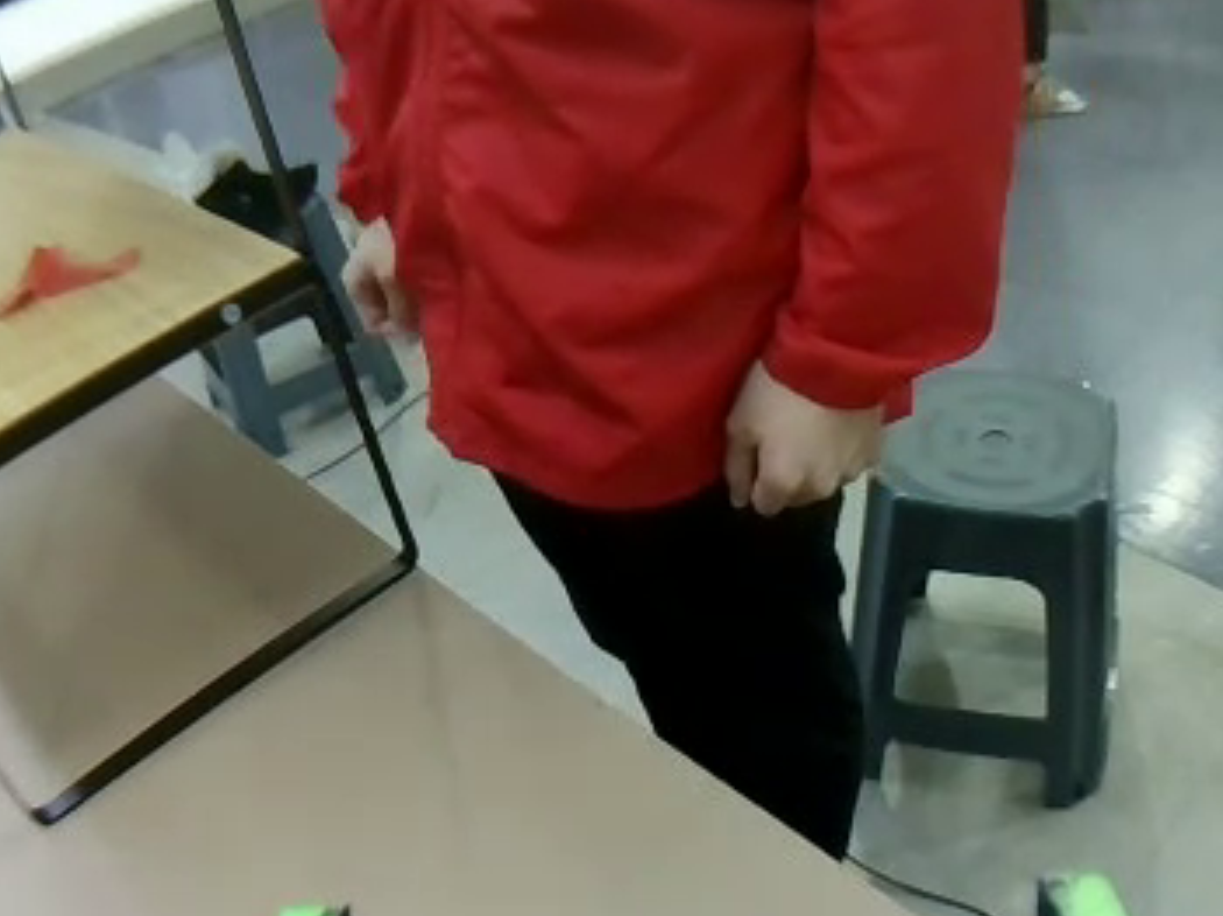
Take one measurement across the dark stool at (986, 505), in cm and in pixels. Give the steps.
Actual size ~ 43.6 cm
Opposite edges: (983, 752), (989, 371)
Size in pixels = sqrt((989 - 983)**2 + (752 - 371)**2) = 381 px
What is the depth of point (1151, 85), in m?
3.07
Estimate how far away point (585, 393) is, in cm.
66.0
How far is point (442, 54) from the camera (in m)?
0.60
